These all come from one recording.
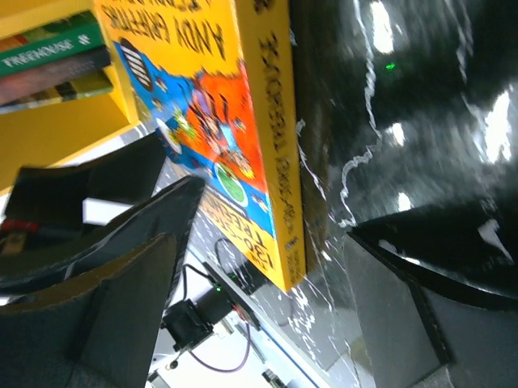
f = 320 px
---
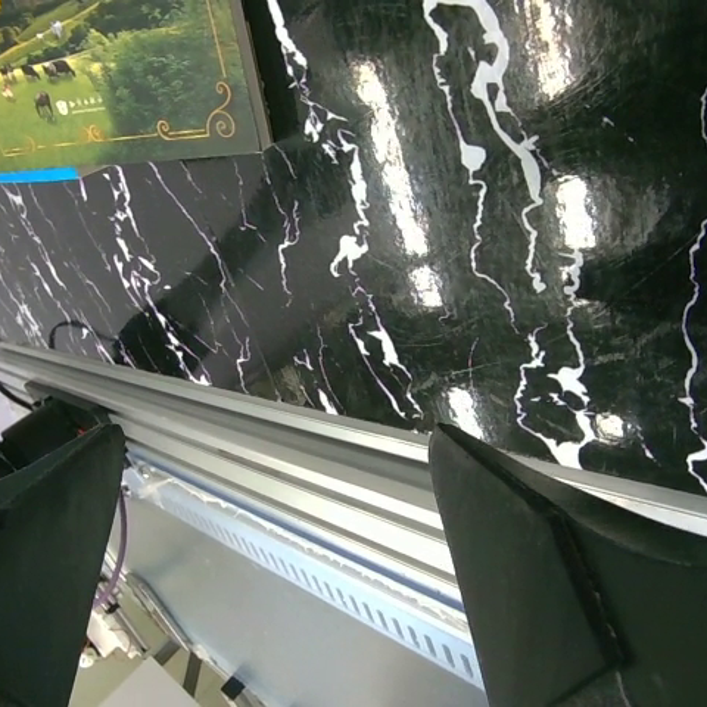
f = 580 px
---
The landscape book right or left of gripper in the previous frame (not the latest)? left
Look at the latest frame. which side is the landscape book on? left
